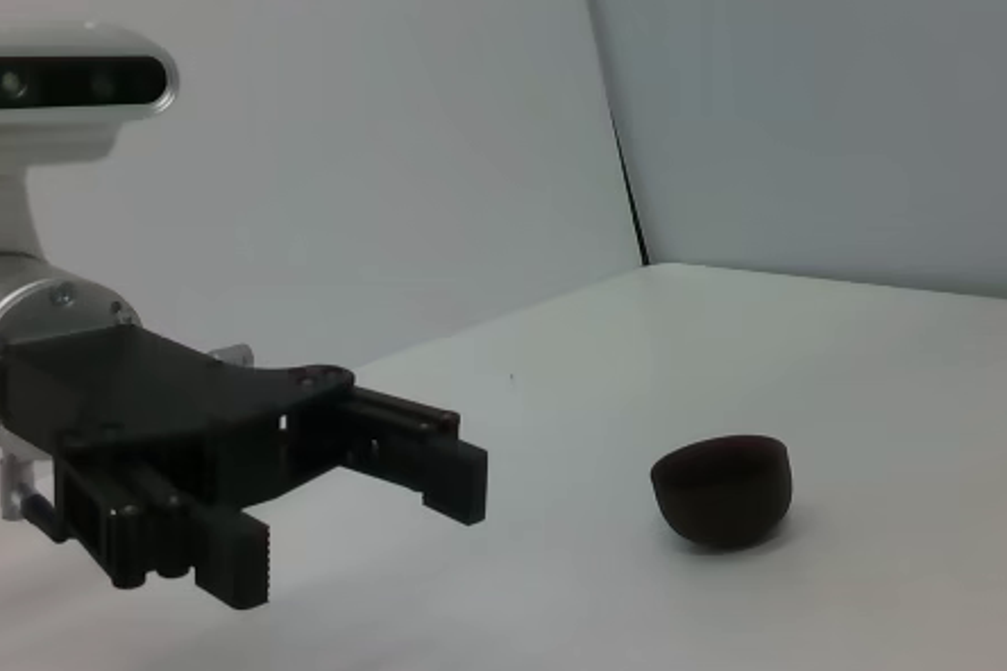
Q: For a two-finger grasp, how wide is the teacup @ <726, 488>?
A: 49 mm.
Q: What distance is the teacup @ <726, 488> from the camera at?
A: 485 mm.
